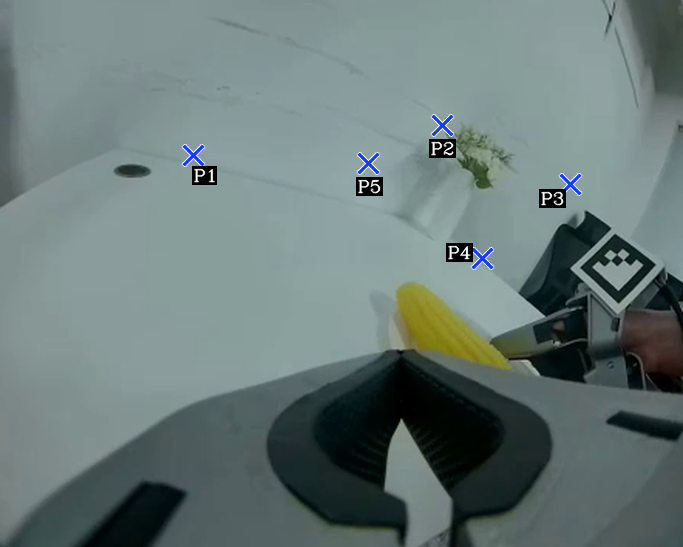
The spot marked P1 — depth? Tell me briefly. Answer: The camera is 468 mm from the spot marked P1.
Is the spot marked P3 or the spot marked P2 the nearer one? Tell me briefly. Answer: Should be the spot marked P2.
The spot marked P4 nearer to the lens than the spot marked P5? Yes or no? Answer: no
